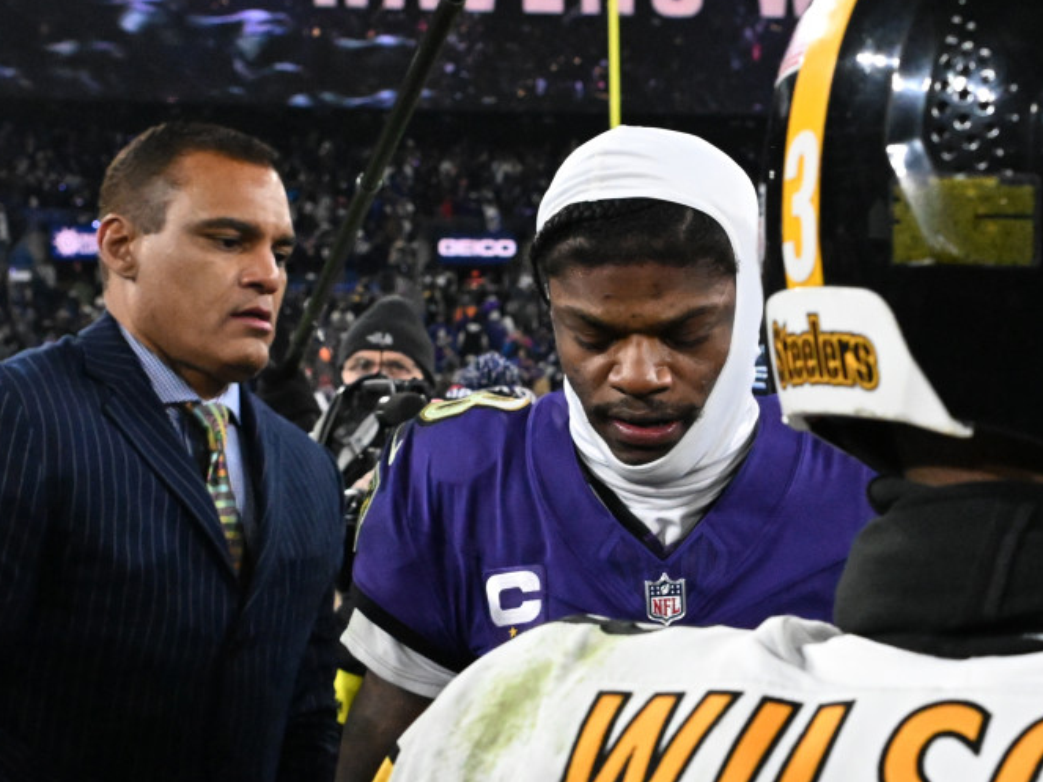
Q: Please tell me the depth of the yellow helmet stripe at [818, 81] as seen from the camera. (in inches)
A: 49.5 inches.
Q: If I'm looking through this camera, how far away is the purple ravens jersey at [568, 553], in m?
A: 2.034 metres.
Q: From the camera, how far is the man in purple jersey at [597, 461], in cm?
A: 206.3 centimetres.
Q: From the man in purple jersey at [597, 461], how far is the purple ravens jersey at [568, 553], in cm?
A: 7.8 centimetres.
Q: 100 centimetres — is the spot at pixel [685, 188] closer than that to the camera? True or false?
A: False.
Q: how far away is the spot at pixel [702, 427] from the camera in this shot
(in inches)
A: 80.2 inches.
